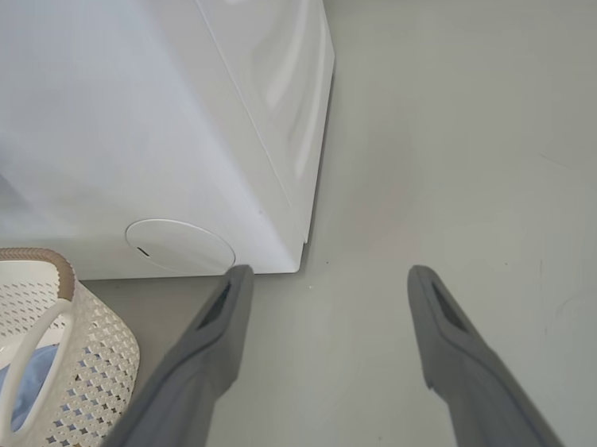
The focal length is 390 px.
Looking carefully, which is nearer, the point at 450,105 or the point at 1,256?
the point at 1,256

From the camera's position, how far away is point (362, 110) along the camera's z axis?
556mm

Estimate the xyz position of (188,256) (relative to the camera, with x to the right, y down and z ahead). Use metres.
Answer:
(-0.113, 0.034, 0.407)

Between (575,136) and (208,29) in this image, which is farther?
(575,136)

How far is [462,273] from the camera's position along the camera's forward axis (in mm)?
375

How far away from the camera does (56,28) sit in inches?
8.13

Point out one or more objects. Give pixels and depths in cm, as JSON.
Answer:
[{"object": "washing machine", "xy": [87, 87], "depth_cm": 23.8}]

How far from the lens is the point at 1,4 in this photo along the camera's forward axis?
198 mm

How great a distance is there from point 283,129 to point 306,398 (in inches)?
9.73

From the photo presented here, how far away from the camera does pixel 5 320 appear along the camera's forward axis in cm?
47.4

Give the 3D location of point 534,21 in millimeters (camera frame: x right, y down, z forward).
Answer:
(363, -312, 571)

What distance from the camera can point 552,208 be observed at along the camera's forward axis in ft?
1.27

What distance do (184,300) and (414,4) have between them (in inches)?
25.12

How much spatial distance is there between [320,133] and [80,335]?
0.35 m

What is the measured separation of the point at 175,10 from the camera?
0.21 metres

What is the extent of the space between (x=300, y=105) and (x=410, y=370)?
0.29 metres

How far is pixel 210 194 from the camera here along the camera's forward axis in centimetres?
31.2

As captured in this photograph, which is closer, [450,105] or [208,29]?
[208,29]
